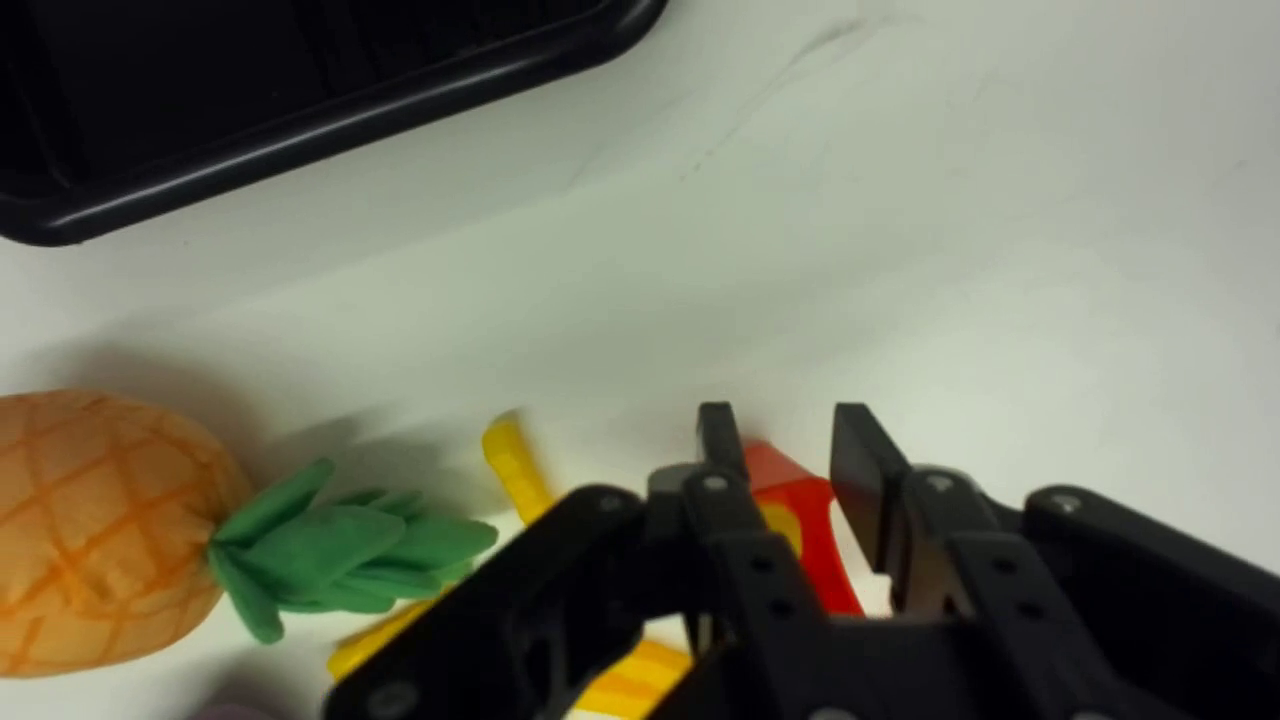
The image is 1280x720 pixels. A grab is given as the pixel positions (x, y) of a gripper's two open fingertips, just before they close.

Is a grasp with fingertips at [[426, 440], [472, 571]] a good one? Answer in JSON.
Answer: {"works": false, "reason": "misses"}

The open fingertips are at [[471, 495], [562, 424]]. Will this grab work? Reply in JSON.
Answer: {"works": true}

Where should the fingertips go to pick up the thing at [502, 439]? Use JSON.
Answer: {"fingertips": [[473, 481], [556, 439]]}

